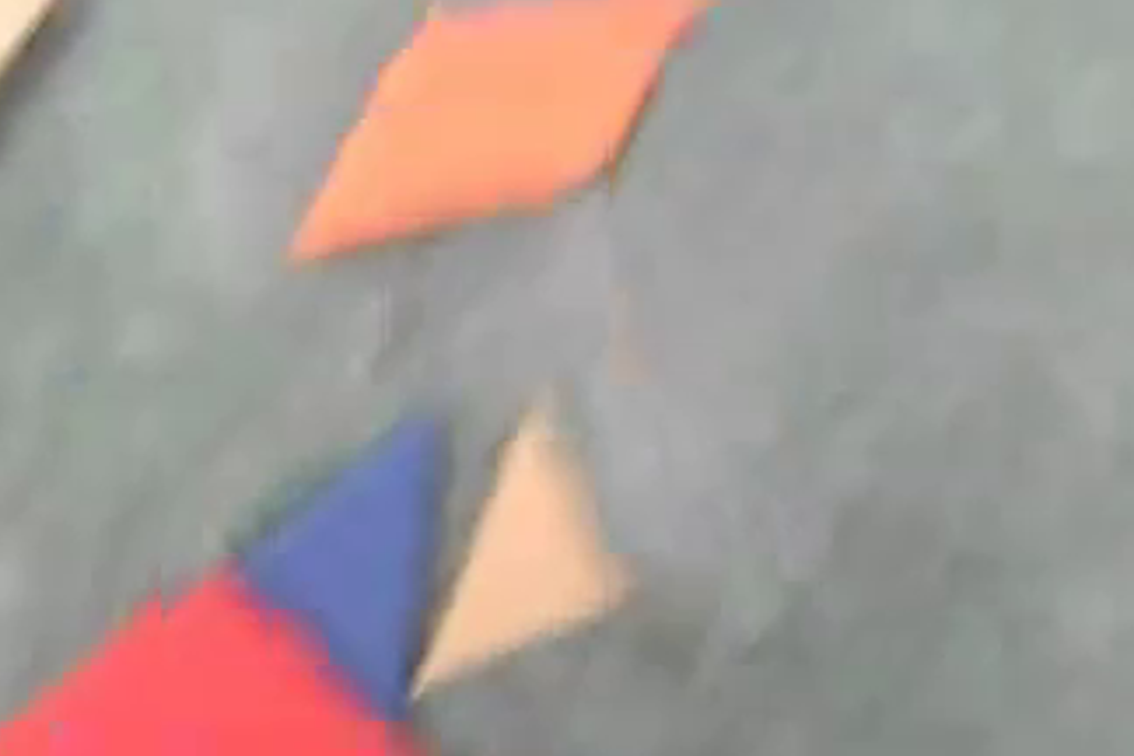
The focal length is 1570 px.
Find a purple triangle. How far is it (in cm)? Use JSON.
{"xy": [362, 551], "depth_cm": 22.7}
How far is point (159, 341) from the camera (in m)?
0.222
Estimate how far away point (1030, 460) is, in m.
0.273
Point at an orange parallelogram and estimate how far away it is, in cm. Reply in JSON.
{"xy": [498, 103], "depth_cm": 23.0}
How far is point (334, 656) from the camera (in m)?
0.228
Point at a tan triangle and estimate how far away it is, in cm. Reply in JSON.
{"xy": [530, 568], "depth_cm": 24.0}
